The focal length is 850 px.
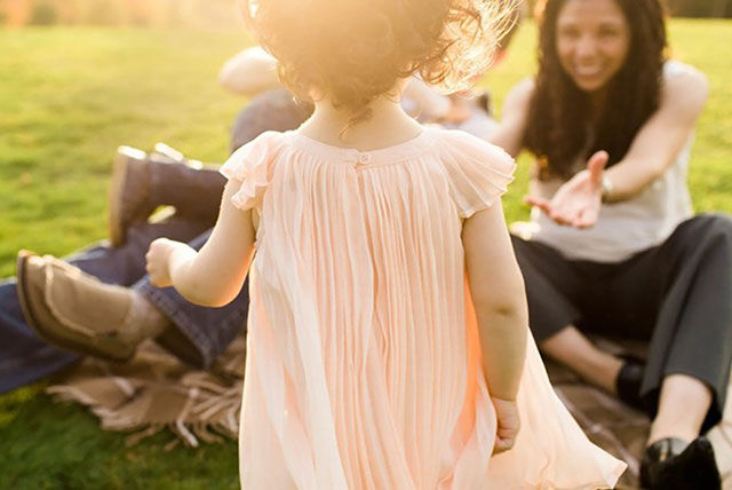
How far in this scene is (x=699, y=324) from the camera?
2.22 meters

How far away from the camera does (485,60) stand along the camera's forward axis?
4.65 ft

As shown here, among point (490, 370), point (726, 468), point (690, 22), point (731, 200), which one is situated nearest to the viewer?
point (490, 370)

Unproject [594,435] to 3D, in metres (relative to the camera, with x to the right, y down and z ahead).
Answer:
(0.62, 0.52, 2.33)

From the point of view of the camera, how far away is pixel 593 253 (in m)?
2.72

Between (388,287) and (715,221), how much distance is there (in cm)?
138

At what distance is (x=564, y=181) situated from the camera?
2762mm

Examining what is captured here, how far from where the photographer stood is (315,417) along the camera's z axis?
1.34 m

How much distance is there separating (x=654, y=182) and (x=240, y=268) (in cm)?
166

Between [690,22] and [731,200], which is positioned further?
[690,22]

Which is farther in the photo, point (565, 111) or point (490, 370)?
point (565, 111)

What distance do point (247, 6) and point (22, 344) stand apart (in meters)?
1.66

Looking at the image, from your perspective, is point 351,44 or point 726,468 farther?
point 726,468

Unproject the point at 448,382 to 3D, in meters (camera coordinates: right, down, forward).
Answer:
(0.14, 0.24, 1.46)

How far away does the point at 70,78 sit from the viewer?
7547 mm

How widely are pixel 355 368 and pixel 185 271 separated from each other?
1.10ft

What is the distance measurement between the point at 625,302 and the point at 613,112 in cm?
59

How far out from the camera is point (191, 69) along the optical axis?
8273 mm

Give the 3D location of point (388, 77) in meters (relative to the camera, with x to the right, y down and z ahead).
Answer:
(0.03, -0.25, 1.26)

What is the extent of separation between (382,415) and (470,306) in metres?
0.24

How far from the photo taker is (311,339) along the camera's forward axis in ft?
4.40

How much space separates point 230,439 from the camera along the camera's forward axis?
2375 millimetres

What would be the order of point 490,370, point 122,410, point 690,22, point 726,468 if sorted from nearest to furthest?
1. point 490,370
2. point 726,468
3. point 122,410
4. point 690,22
